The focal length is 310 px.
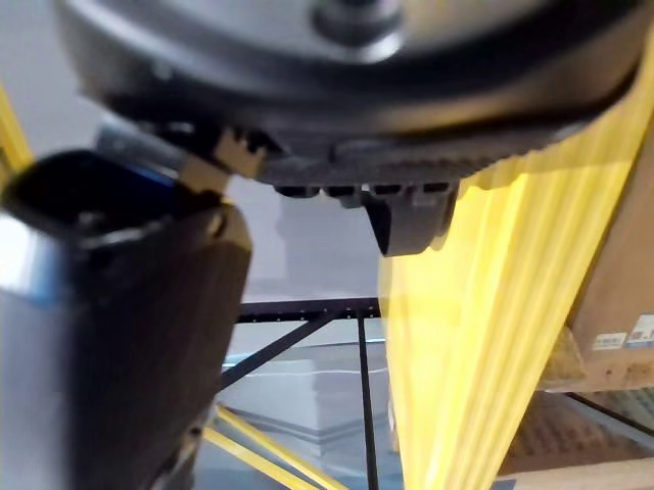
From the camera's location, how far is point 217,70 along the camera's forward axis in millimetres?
45

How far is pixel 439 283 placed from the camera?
0.21m

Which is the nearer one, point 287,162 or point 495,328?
point 287,162

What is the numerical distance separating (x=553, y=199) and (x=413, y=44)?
4.40 inches

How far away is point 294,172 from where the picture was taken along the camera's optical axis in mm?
67

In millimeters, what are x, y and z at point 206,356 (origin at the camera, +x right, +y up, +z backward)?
(-29, -24, -70)

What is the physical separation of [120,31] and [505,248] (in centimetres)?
14.7

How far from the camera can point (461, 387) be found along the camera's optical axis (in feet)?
0.63

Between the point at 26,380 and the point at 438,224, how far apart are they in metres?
0.12

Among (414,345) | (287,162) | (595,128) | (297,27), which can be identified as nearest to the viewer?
(297,27)

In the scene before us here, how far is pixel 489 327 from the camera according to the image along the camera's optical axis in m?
0.16

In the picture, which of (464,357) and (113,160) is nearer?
(113,160)

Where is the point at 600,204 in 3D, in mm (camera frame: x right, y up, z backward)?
(107, 19, -122)

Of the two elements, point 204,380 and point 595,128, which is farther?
point 595,128

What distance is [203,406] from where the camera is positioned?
76 mm

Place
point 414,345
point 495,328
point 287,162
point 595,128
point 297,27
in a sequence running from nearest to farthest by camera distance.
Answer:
point 297,27, point 287,162, point 595,128, point 495,328, point 414,345

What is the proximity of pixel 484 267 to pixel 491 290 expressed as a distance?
1.2 centimetres

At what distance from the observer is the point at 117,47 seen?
45 millimetres

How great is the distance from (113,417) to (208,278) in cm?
2.8

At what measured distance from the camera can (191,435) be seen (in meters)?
0.07

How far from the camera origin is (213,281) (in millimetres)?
65

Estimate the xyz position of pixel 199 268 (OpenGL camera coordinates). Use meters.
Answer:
(-0.026, -0.003, -0.060)

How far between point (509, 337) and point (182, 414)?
162 mm
